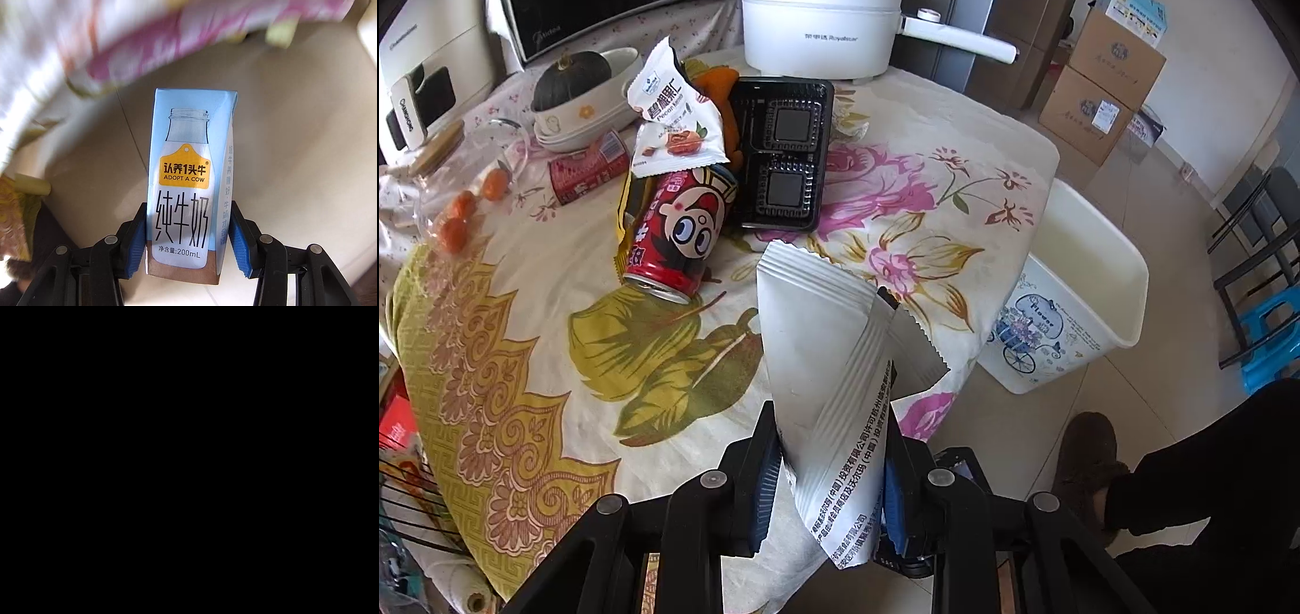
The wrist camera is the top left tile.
How far should the jaws open to grab the milk carton at pixel 188,178? No need to be exact. Write numbers in words. Answer: Five centimetres.
What's the z-distance of the milk carton at pixel 188,178 from the camera? No need to be exact. Write numbers in words. Answer: Nine centimetres.
